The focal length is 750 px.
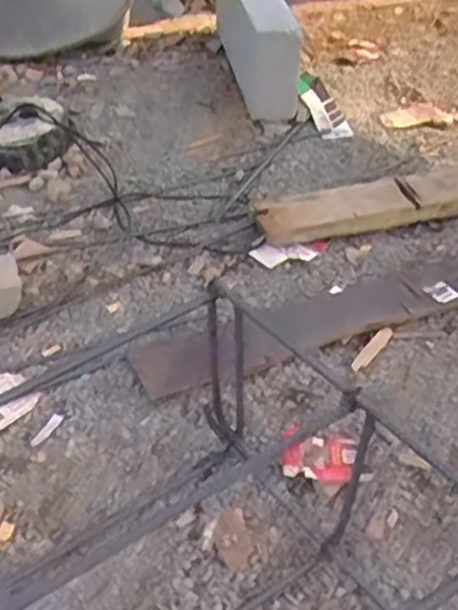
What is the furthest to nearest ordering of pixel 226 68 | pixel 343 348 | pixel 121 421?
pixel 226 68 > pixel 343 348 > pixel 121 421

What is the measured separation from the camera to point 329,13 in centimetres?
197.5

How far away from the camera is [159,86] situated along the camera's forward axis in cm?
166.9

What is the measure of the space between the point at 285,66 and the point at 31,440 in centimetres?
91.1

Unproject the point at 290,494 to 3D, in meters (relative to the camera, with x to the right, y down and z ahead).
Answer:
(0.074, 0.229, 0.916)

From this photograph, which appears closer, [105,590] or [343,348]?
[105,590]

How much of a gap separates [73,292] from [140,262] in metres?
0.13

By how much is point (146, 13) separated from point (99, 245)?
1.07 meters

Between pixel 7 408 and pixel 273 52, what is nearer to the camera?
pixel 7 408

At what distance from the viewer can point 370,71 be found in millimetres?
1734

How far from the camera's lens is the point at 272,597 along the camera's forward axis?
823 millimetres

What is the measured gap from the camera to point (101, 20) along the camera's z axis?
1764 millimetres

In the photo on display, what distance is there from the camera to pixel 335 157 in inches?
58.73

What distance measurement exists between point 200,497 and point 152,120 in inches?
35.94

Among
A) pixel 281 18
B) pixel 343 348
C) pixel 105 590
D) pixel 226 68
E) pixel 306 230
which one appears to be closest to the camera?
pixel 105 590

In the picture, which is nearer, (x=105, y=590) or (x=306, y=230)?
(x=105, y=590)

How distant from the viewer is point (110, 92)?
166.7 centimetres

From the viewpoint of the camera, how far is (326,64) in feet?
5.76

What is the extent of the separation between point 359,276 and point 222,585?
0.59m

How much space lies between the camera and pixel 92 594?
819 millimetres

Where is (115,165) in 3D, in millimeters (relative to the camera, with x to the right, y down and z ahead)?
(-216, -268, 1414)

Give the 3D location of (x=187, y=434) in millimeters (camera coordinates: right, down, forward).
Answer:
(-55, 170, 985)

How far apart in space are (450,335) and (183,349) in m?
0.41
